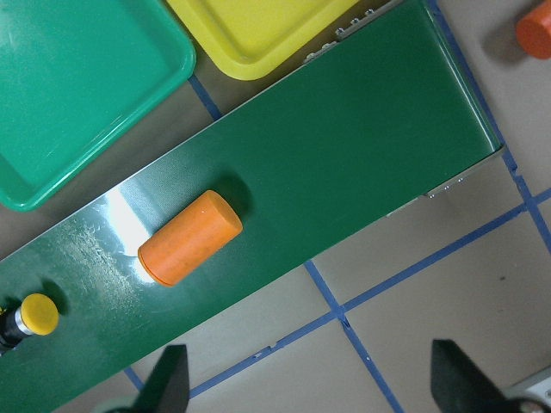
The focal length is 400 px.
1. Pick whichever of the shallow yellow plastic tray at column 247, row 36 and the orange cylinder at column 207, row 224 is closer to the fingertips.
(A) the orange cylinder (B) the shallow yellow plastic tray
A
2. How far to the side of the end effector does the yellow button lie?
(A) left: 23 centimetres (B) right: 23 centimetres
A
3. I'm aiming for the shallow green plastic tray at column 87, row 66: left or right from here?
(A) left (B) right
A
4. What forward distance along the gripper's axis separates the fingertips from the yellow button?
(A) 13 centimetres (B) 20 centimetres
B
5. Compute the up-down displacement of the shallow green plastic tray at column 87, row 66 from the gripper's pointing axis in the gripper's own frame.
(A) down: 17 centimetres (B) up: 17 centimetres
B
